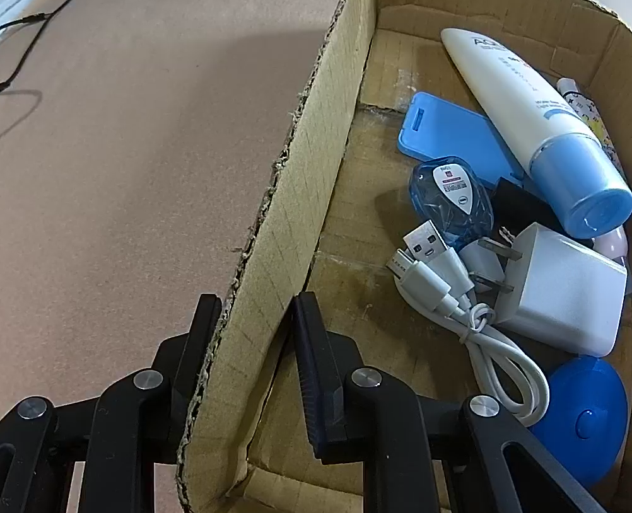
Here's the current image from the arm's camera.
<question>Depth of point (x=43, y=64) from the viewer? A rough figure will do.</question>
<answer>20 centimetres</answer>
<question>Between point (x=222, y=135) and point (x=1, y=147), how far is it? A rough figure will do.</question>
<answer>14 centimetres</answer>
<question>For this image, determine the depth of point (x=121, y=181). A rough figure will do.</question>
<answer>16 centimetres</answer>
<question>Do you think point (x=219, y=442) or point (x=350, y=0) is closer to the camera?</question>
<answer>point (x=219, y=442)</answer>
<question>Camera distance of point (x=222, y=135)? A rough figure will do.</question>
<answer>18 centimetres</answer>
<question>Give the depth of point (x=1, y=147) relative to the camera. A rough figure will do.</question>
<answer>17 centimetres</answer>
